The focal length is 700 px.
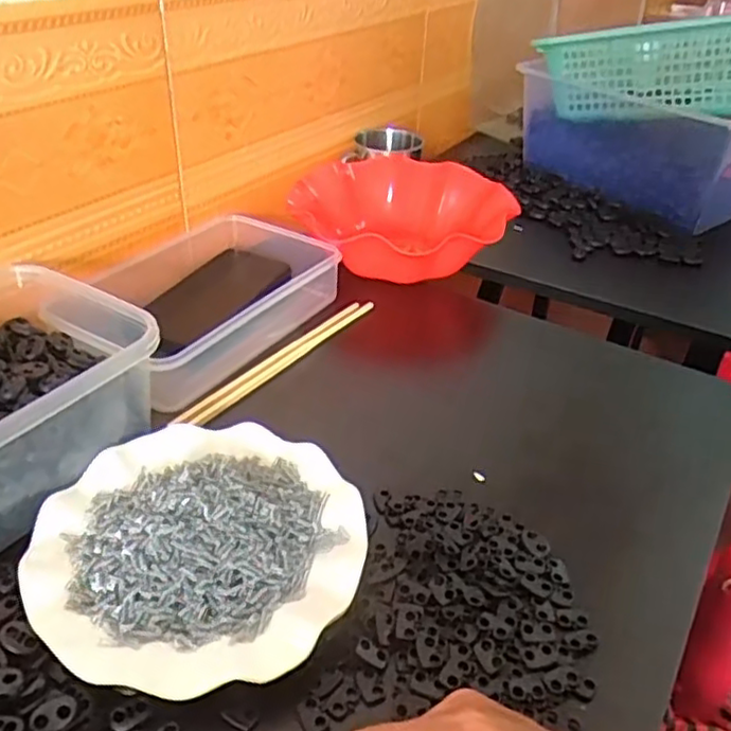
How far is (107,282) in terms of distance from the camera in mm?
619

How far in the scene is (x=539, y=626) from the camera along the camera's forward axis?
380 millimetres

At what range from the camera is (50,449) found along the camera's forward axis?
42.7 cm

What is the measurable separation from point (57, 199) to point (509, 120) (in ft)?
2.660

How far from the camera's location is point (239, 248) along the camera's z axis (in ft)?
2.352

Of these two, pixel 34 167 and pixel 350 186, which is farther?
pixel 350 186

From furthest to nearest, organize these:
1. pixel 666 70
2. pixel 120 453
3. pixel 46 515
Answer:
pixel 666 70 → pixel 120 453 → pixel 46 515

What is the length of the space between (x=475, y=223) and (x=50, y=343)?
1.457 feet

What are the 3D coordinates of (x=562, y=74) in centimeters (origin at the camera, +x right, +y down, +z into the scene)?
(24.1, -35.6, 86.2)

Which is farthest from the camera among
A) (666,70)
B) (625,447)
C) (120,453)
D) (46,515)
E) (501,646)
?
(666,70)

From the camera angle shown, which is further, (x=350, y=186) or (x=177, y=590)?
(x=350, y=186)

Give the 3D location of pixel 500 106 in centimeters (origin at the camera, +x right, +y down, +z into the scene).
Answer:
(22.4, -42.9, 116.4)

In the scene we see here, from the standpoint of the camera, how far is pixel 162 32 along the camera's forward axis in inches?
22.94

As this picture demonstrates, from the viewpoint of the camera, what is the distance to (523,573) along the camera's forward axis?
410 mm

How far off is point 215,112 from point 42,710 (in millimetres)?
526

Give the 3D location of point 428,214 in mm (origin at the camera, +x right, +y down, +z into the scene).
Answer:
(71, -169, 790)

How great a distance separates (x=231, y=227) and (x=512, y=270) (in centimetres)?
29.2

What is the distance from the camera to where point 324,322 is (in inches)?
25.26

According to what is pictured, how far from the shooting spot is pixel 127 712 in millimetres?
332

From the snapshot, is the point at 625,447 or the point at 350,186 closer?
the point at 625,447

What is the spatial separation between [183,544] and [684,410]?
1.260 feet

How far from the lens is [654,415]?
0.532 metres

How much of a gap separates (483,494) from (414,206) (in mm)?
411
